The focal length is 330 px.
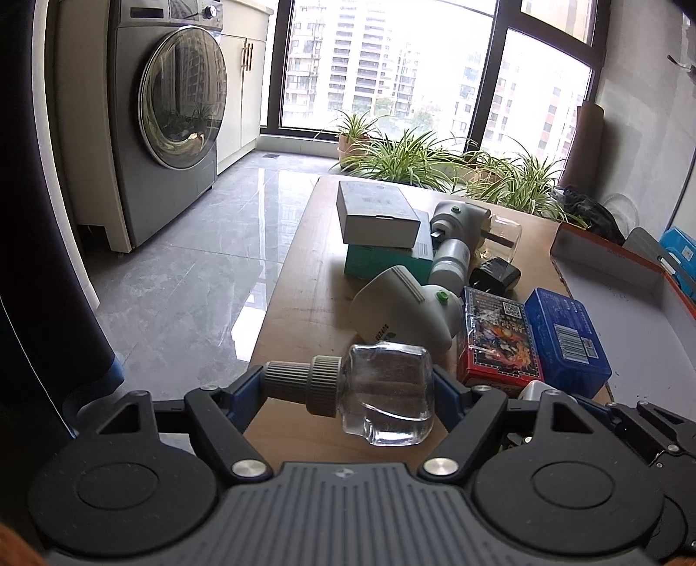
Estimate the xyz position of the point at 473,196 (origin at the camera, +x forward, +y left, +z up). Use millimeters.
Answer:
(1177, -503, 402)

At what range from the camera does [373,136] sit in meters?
1.604

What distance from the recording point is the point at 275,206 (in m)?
1.204

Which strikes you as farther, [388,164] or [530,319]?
[388,164]

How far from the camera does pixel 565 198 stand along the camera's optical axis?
1251 millimetres

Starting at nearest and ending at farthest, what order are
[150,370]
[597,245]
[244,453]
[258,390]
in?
[244,453] < [258,390] < [597,245] < [150,370]

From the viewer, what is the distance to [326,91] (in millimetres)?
1598

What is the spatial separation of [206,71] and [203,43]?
4.41 inches

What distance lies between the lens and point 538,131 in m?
1.554

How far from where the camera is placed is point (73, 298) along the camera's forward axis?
36.6cm

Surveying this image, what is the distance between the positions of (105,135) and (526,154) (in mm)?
2079

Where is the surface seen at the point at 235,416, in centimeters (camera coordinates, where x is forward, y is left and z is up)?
(10.1, 3.8, -4.0)

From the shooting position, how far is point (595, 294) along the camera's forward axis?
0.303 m

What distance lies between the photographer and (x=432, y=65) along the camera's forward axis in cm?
143.5

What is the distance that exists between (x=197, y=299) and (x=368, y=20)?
1695 millimetres

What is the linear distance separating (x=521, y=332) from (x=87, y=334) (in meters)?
0.588

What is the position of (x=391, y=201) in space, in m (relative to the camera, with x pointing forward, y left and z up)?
(0.261, -0.037, 0.080)

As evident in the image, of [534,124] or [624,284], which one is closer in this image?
[624,284]

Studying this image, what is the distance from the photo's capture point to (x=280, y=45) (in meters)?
1.403

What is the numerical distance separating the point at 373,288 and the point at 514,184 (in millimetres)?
1260

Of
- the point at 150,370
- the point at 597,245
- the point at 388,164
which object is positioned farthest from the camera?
the point at 388,164

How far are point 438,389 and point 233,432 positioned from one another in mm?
75

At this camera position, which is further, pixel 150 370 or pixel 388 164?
pixel 388 164
